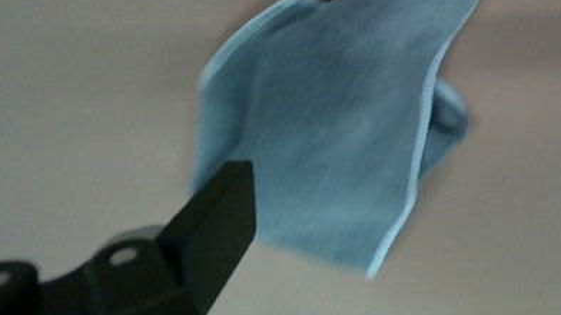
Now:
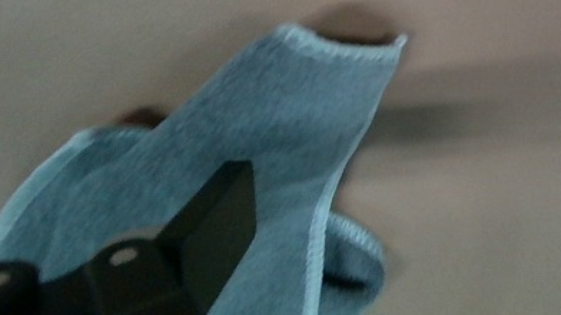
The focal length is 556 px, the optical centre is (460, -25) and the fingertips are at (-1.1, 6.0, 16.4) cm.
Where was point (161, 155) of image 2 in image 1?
[354, 6]
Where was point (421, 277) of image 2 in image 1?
[489, 140]
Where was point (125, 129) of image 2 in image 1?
out of view
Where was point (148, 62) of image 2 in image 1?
out of view
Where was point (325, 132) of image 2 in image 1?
[453, 4]
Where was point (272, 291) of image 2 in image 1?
[398, 121]
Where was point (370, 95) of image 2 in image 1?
out of view
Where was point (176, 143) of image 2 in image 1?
out of view
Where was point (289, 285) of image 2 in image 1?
[409, 119]
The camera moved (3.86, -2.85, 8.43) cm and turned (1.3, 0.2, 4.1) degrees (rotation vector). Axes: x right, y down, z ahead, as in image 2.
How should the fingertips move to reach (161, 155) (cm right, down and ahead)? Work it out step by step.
Same point in image 1: (354, 6)
Lens distortion: small
Corrected for the turn = (354, 6) rotated by (-1.3, -0.2, -4.1) degrees = (355, 26)
Shift in x = 355 - 161 = 194 px
Pixels from centre = 355 - 460 = -105 px
Depth = (focal length * move right - pixels from centre * move ahead) / shift = (556 * 3.86 - (-105) * 8.43) / 194 = (2146.16 - (-885.15)) / 194 = 3031.31 / 194 = 15.6 cm
Right of the camera = (x - centre x) * depth / focal length = (161 - 460) * 15.6 / 556 = -8.4 cm
Down from the camera = (y - centre y) * depth / focal length = (155 - (-25)) * 15.6 / 556 = 5.1 cm
Offset = (right, down, depth) - fingertips = (-8.4, 5.1, 15.6) - (-1.1, 6.0, 16.4) = (-7.3, -0.9, -0.8) cm
Would the fingertips close on that exact spot? no
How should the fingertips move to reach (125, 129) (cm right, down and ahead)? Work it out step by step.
Same point in image 1: out of view, so can't triangulate
Depth ~ 18.1 cm
Right of the camera = (x - centre x) * depth / focal length = (125 - 460) * 18.1 / 556 = -10.9 cm
Down from the camera = (y - centre y) * depth / focal length = (129 - (-25)) * 18.1 / 556 = 5.0 cm
Offset = (right, down, depth) - fingertips = (-10.9, 5.0, 18.1) - (-1.1, 6.0, 16.4) = (-9.8, -1.0, 1.7) cm
Would the fingertips close on that exact spot? no
